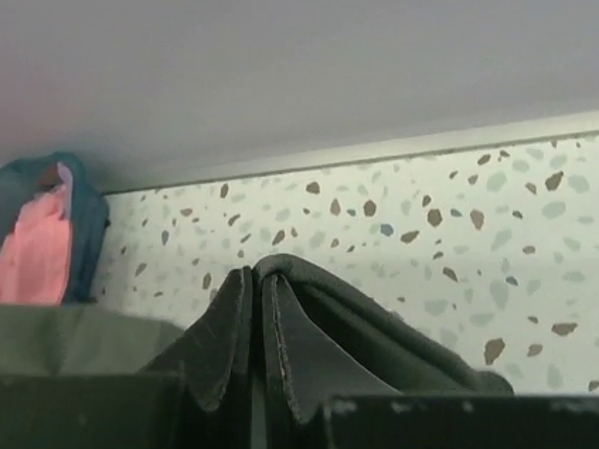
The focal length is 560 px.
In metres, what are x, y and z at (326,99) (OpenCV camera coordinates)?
(0.026, -0.126, 0.564)

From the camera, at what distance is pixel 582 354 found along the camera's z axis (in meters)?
0.46

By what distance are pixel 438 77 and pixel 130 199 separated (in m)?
0.47

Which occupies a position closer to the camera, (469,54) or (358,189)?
(469,54)

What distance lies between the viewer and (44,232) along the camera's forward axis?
673mm

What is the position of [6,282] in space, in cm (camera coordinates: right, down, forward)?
(-39.3, 7.8, 72.1)

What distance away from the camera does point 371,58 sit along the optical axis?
49.4 cm

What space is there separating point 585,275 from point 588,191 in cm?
7.6

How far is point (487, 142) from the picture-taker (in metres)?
0.56

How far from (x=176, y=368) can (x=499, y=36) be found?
443 millimetres

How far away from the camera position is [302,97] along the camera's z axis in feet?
1.85

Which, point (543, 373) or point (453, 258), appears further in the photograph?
point (453, 258)

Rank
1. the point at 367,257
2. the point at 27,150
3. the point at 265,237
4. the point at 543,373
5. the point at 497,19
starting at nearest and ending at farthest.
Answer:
the point at 497,19 < the point at 543,373 < the point at 367,257 < the point at 265,237 < the point at 27,150

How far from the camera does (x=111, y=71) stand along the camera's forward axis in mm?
559

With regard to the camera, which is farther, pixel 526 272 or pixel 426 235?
pixel 426 235

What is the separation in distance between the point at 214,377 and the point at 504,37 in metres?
0.45

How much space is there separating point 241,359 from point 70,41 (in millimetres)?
520

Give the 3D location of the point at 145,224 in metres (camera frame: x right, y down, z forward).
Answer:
(-0.213, 0.000, 0.755)

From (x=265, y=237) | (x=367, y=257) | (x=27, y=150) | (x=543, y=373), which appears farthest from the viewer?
(x=27, y=150)

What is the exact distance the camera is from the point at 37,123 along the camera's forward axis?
70.2 cm

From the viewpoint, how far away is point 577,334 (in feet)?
1.53

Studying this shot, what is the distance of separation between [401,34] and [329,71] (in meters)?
0.08

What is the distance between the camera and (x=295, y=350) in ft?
0.29
